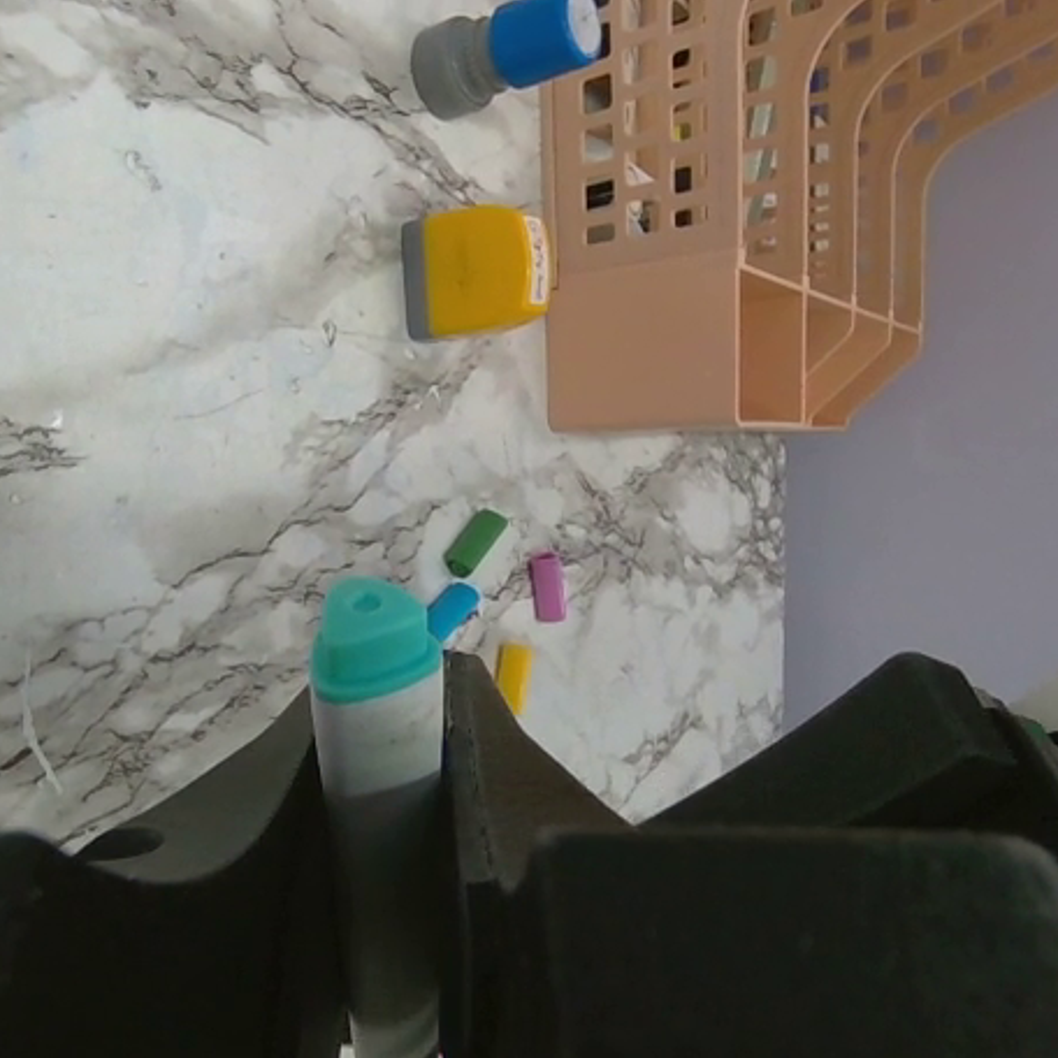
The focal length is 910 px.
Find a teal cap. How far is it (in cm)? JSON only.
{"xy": [374, 646], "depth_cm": 8.7}
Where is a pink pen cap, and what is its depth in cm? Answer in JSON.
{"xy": [548, 583], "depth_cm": 40.8}
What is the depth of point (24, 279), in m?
0.23
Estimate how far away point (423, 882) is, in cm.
9.7
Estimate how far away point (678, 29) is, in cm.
36.4
